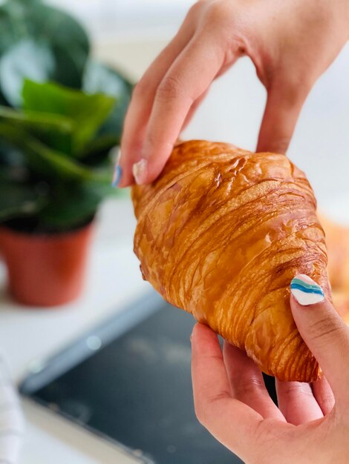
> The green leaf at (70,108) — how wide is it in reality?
4.3 cm
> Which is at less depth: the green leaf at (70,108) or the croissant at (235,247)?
The croissant
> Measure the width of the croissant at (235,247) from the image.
7.9 cm
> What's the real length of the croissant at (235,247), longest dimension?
11.7 cm
